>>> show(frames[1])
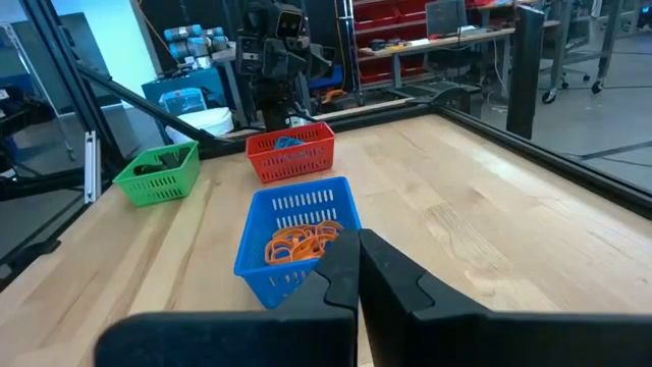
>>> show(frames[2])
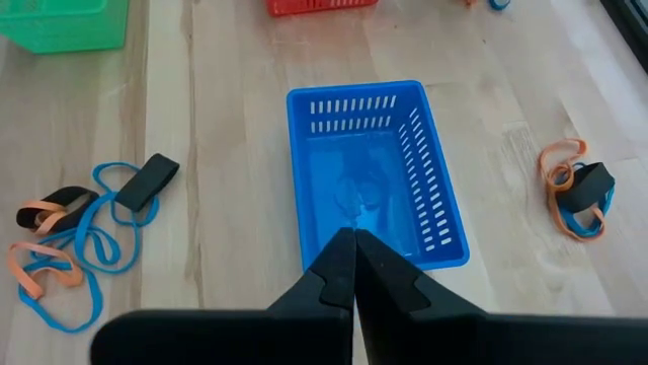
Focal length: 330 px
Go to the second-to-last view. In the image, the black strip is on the right.
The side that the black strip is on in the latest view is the left.
